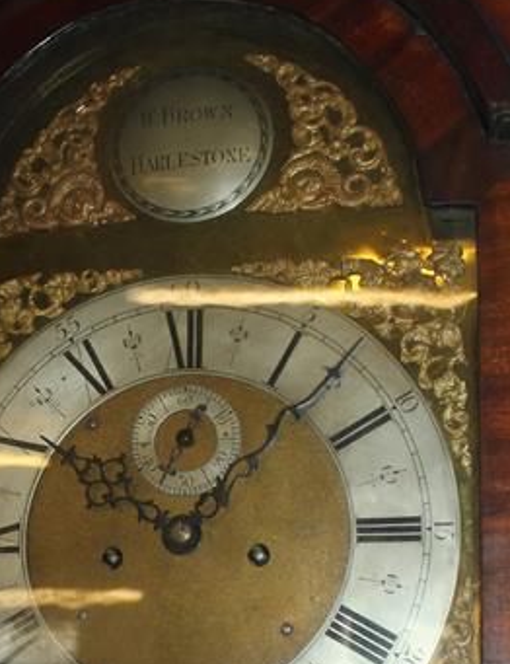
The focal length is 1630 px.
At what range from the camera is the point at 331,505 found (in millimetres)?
1160

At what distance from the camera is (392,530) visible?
45.0 inches

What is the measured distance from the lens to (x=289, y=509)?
1.16m

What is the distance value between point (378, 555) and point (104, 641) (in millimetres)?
206

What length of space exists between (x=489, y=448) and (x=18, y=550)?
352mm

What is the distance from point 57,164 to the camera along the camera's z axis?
1.31 metres

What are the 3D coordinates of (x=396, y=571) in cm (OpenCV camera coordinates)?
(10, 17, 113)

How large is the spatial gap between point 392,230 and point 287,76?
16cm

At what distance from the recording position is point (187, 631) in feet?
3.77

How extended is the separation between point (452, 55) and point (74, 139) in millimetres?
304

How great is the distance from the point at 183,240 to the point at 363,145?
0.15 metres

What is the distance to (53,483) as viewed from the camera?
1.21m

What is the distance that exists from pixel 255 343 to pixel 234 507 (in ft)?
0.41

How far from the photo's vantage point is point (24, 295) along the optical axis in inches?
50.2

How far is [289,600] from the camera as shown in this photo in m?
1.14

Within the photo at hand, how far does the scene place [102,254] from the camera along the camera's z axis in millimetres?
1268

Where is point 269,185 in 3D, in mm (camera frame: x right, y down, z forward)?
(11, -112, 1265)

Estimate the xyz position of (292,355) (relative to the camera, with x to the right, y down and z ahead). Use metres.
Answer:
(0.03, 0.02, 1.21)
